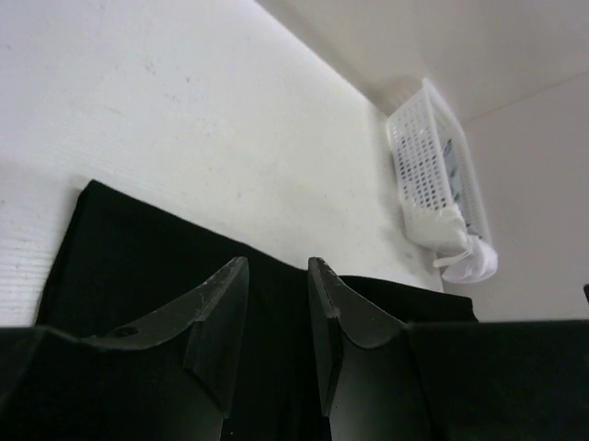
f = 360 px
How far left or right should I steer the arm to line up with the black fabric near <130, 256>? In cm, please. Left: 11.4 cm.
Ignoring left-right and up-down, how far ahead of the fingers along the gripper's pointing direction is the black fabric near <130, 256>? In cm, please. ~7.0 cm.
